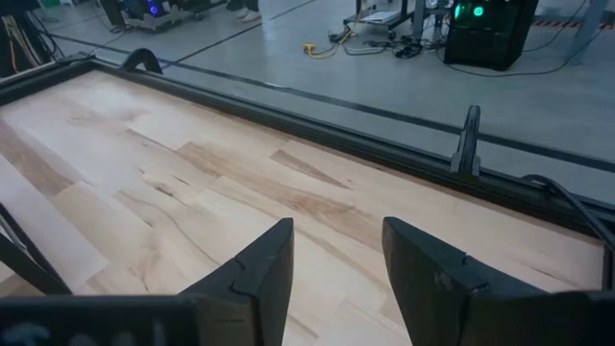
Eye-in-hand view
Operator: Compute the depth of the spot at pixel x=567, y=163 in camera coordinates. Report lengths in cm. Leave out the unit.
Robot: 148.1
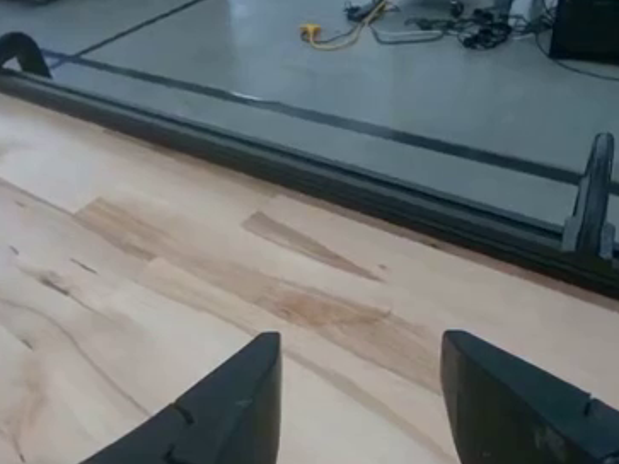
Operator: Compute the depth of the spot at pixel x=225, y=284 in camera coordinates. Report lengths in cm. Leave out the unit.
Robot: 31.5
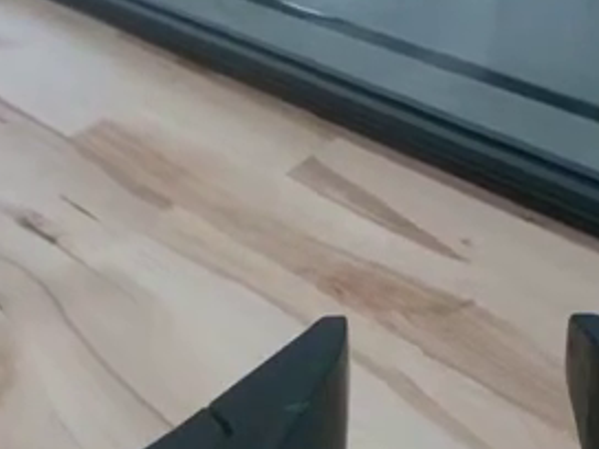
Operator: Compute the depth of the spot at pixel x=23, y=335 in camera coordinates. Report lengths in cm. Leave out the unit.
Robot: 29.6
